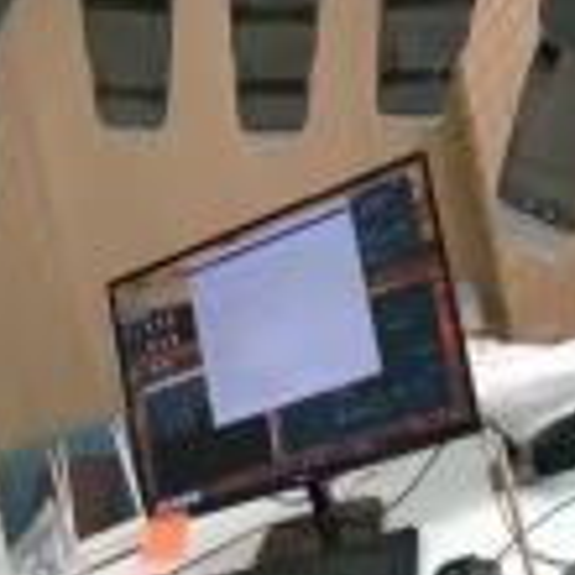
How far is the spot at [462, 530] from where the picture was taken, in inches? Approximately 38.8 in.
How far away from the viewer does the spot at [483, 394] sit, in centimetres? Approximately 111.7 cm.
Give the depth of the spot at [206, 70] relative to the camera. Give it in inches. Approximately 111.6 in.
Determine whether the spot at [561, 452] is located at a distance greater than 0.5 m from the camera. Yes.
